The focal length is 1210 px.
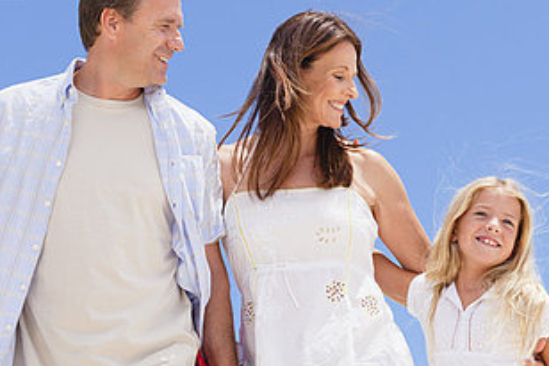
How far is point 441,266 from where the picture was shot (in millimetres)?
5368

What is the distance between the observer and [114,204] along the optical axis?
4978mm

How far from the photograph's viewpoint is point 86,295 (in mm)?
4842

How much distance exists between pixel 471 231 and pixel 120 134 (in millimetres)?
1596

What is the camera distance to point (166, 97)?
5.30m

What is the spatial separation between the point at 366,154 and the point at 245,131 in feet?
1.81

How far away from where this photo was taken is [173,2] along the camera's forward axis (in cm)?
532

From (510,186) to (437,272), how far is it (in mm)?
530

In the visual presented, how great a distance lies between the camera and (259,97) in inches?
214

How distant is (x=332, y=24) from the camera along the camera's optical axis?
17.5 feet

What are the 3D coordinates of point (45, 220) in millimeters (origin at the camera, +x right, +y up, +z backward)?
(-925, -151, -4913)

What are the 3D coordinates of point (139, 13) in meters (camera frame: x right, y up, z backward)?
(-0.58, 0.73, -5.25)

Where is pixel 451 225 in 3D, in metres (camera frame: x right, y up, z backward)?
(0.80, -0.19, -5.46)

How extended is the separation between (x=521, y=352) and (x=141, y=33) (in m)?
2.11

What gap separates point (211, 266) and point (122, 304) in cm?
51

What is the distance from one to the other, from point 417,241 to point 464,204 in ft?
0.89

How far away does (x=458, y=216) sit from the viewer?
5484mm

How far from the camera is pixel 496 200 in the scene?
17.8 ft
